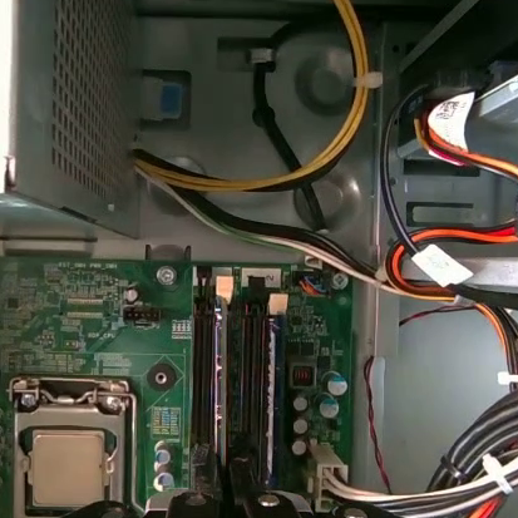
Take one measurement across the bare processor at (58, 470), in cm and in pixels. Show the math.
True size ≈ 3.2 cm
Endpoints: (28, 470), (103, 470)
Size in pixels = 103 - 28 = 75 px
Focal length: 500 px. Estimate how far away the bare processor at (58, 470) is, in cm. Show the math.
Distance from the camera = focal length · true size / size in pixels = 500 · 3.2 / 75 = 21.3 cm
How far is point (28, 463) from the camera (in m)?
0.206
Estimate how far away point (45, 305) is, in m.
0.210
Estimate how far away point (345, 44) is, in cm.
21.4
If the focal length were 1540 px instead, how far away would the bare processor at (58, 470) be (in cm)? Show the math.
Distance from the camera = focal length · true size / size in pixels = 1540 · 3.2 / 75 = 65.7 cm
